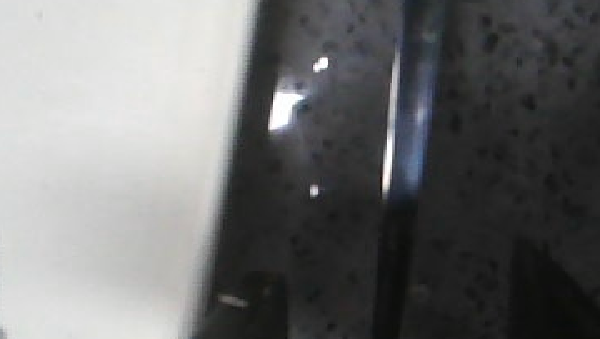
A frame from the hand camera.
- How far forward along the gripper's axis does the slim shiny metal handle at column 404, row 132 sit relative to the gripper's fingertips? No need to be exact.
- approximately 3 cm
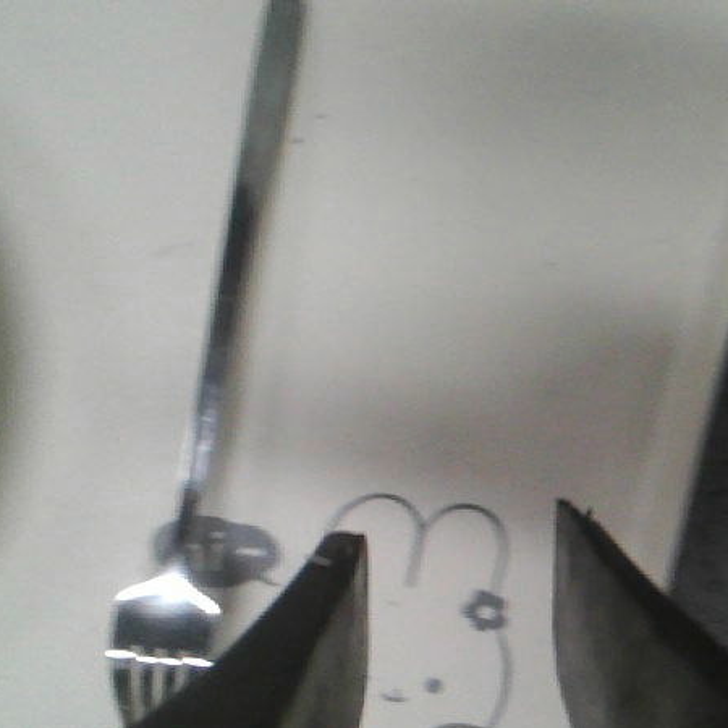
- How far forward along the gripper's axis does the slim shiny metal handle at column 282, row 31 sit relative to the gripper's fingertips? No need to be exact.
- approximately 11 cm
